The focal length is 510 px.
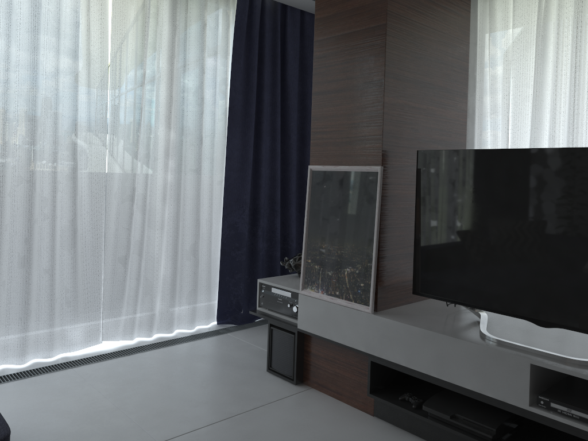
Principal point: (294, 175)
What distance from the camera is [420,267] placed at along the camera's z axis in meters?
2.44

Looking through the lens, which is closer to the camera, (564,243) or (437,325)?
(564,243)

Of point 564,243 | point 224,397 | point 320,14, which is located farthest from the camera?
point 320,14

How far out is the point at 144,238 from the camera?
3.42 metres

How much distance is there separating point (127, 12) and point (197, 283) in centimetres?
193

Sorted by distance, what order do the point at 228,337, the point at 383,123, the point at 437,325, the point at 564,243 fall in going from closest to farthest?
the point at 564,243 → the point at 437,325 → the point at 383,123 → the point at 228,337

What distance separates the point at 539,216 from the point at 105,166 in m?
2.50

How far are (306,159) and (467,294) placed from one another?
2315mm

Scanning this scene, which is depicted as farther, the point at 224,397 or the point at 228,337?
the point at 228,337

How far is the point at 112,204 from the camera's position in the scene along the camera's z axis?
329 centimetres

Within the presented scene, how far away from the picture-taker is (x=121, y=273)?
10.8 ft

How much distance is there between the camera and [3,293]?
2869 mm

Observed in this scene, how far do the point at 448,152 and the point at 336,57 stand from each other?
0.79 m

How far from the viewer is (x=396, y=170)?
2523mm

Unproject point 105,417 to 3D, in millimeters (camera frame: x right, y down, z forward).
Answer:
(-869, 1120, 2343)

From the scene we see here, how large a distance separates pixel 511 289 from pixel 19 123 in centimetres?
273

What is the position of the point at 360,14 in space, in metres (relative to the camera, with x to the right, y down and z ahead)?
(0.34, -0.81, 2.57)

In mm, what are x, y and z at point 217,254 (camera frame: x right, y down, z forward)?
(-584, 605, 3865)

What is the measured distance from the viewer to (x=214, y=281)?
3.86 m

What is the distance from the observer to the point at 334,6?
2.70 m

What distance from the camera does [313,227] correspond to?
2742 millimetres

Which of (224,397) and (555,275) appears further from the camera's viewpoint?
(224,397)

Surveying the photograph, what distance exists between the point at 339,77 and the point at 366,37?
253 mm
